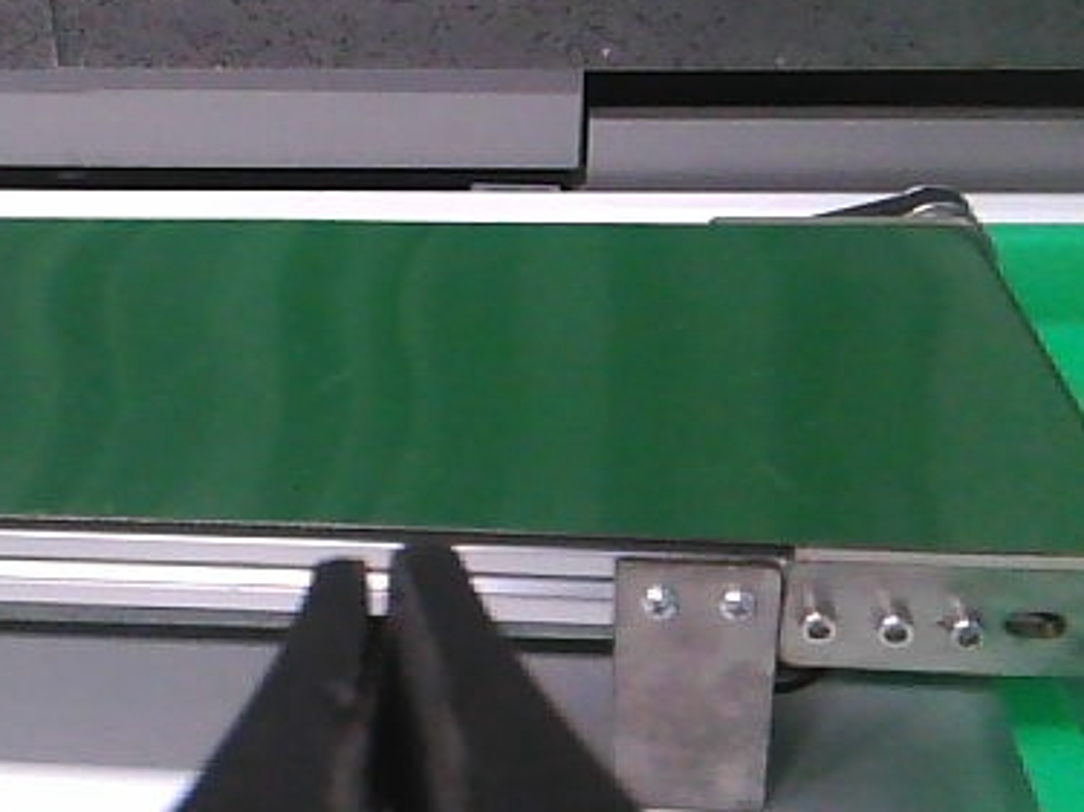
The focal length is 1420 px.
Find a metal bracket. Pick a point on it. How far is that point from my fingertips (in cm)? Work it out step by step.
Where the fingertips would meet: at (409, 663), depth ≈ 11.7 cm
Metal bracket: at (692, 622), depth ≈ 29.5 cm
Forward = object depth - fingertip depth = 29.5 - 11.7 = 17.8 cm
Right of the fingertips ≈ 6.3 cm
Down from the fingertips ≈ 4.0 cm
Distance = √(forward² + right² + down²) = √(17.8² + 6.3² + 4.0²) = 19.3 cm
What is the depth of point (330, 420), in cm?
33.7
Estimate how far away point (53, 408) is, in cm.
34.5
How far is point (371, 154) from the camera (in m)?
0.620
